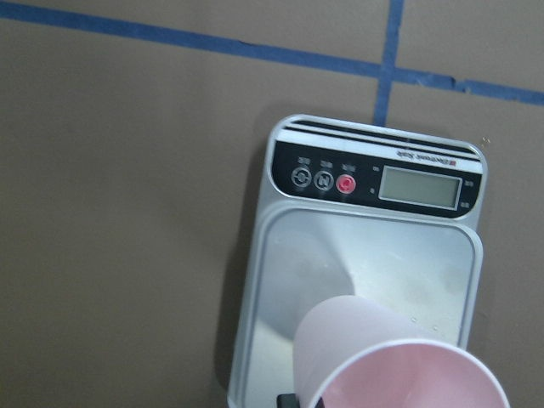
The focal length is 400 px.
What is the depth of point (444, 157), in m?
0.26
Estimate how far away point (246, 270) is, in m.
0.27
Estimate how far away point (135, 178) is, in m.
0.26
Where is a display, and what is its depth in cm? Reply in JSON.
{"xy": [403, 184], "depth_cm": 25.7}
